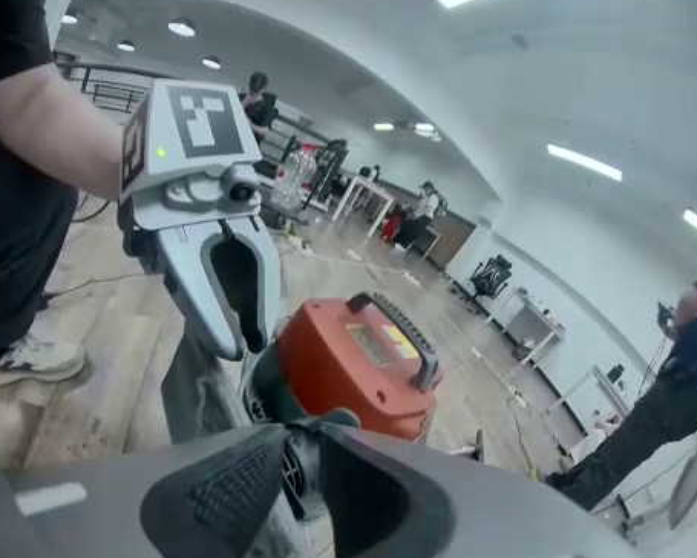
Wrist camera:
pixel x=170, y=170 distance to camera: 0.11 meters.
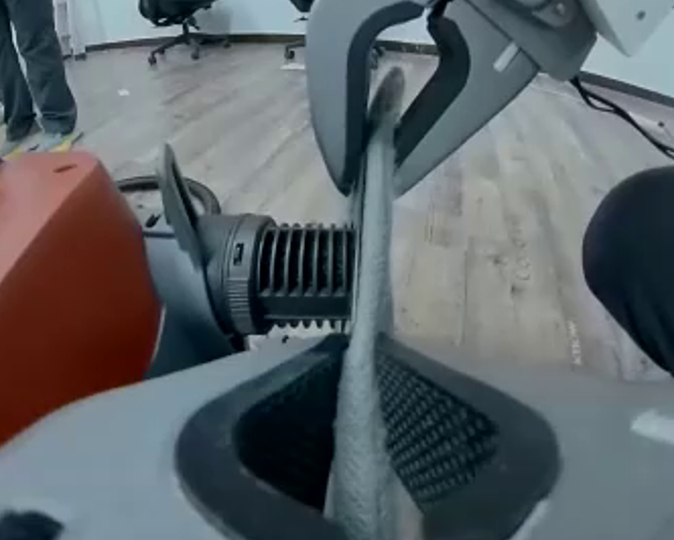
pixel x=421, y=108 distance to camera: 0.13 meters.
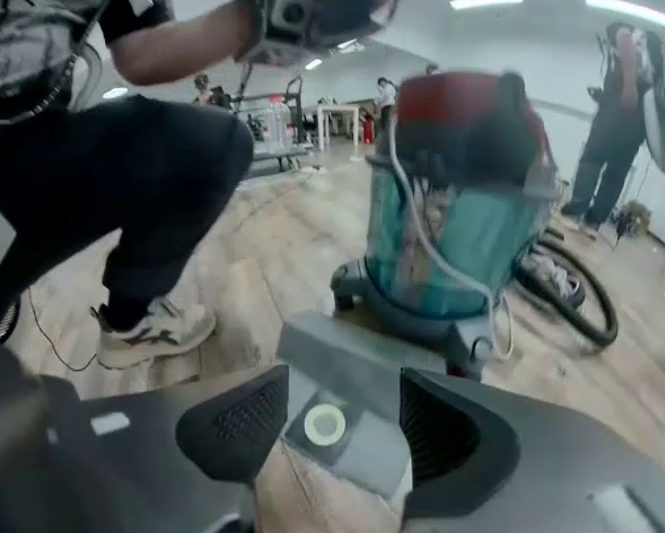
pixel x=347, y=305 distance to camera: 0.39 meters.
